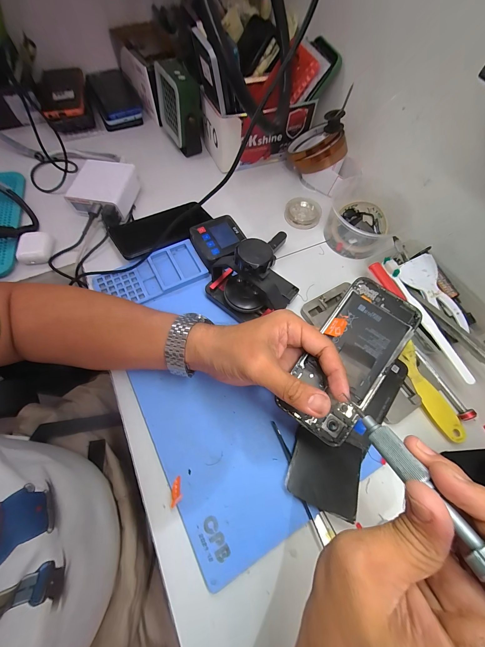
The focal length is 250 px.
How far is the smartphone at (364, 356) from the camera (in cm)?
23.9
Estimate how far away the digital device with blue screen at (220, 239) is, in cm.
36.7
